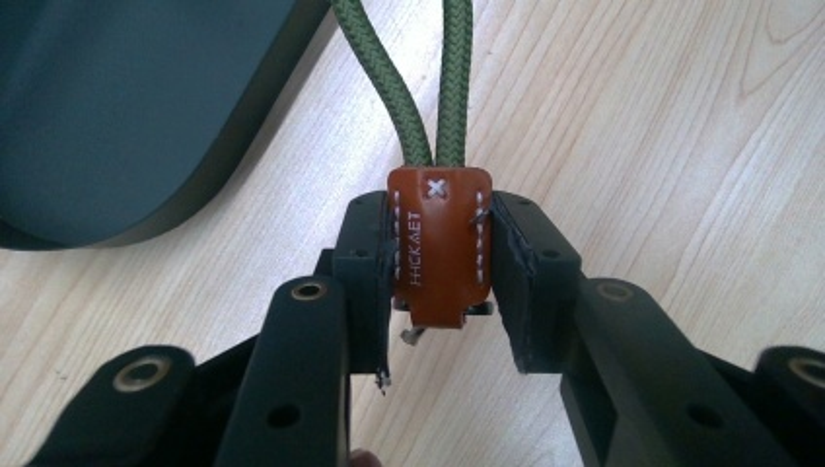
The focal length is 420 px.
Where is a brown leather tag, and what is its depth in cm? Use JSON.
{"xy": [436, 195], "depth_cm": 9.5}
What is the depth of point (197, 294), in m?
0.191
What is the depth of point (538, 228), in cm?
8.9
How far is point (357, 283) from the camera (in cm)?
7.9
